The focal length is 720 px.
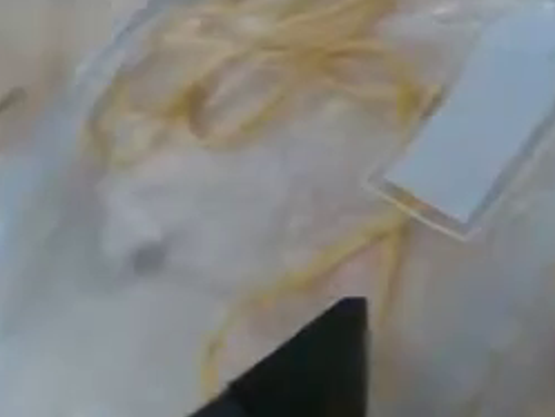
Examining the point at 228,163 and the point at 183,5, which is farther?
the point at 183,5

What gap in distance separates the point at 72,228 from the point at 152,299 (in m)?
0.03

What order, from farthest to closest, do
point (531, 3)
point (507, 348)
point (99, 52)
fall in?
point (99, 52) > point (531, 3) > point (507, 348)

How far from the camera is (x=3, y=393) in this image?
0.16 m

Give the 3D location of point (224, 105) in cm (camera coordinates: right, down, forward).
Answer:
(-1.1, -2.2, 16.0)

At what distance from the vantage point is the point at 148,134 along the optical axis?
169mm

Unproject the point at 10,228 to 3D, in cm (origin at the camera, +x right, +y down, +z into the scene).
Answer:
(-6.1, 0.5, 18.1)

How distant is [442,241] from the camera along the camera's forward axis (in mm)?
115

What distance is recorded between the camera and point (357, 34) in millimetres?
147

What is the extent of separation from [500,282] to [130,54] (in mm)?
119

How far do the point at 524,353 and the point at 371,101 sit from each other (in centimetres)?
5.9

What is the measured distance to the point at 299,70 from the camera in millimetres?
152

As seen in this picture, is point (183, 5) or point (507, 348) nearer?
point (507, 348)

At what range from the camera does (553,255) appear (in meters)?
0.10

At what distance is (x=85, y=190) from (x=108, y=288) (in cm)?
2.8

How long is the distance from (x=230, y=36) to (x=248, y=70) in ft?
0.04

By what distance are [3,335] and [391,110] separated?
0.10m

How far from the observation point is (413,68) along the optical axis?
13.5 cm

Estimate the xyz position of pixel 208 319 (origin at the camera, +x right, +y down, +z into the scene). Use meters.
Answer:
(-0.012, 0.020, 0.137)

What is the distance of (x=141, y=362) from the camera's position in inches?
5.54

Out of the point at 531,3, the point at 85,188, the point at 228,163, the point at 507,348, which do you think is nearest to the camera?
the point at 507,348

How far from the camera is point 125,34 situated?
194mm

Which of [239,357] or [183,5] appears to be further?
[183,5]
